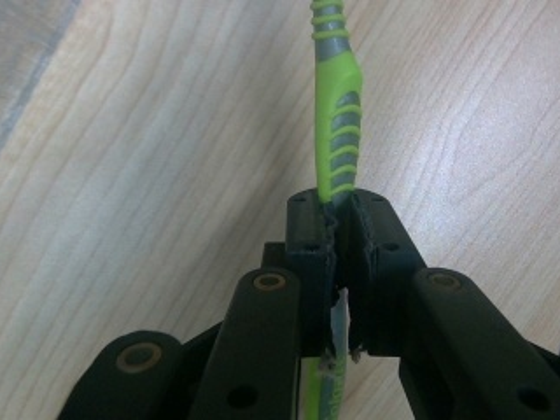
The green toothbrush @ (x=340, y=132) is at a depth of 0.089 meters.
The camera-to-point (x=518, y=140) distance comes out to 0.125 meters.
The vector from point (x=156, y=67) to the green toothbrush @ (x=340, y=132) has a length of 0.075 meters.
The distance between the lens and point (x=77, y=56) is 0.130 meters.
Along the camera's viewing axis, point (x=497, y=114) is 0.125 meters out.
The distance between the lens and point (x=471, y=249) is 0.128 meters.
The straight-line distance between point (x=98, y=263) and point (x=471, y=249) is 0.129 meters.
